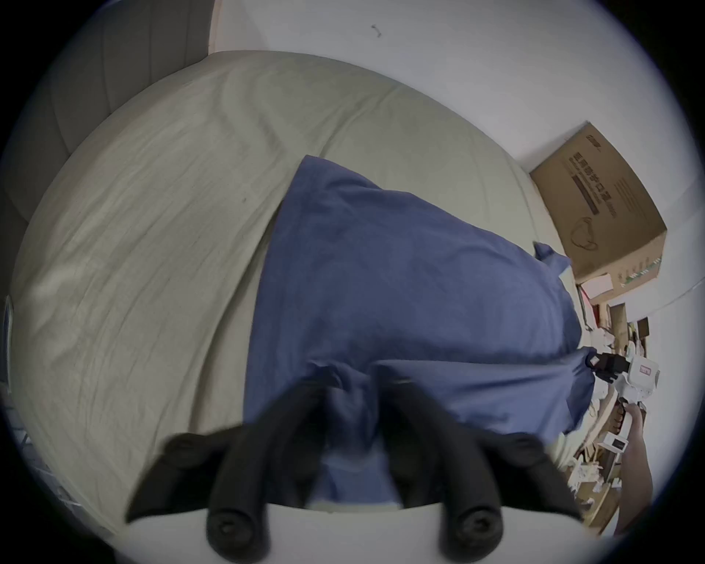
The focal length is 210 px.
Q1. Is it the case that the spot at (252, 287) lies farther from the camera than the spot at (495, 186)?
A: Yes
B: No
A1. B

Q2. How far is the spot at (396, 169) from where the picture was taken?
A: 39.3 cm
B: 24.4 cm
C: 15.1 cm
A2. B

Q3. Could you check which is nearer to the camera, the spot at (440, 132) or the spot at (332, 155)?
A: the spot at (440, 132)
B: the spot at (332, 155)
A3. B

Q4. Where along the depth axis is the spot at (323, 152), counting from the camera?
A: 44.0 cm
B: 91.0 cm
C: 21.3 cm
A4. C

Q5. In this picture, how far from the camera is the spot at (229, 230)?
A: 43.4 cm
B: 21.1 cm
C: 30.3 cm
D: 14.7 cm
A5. D

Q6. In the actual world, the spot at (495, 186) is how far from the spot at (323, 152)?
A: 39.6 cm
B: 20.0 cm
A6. A

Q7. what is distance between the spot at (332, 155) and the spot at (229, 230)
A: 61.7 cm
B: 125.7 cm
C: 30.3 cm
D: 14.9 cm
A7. D

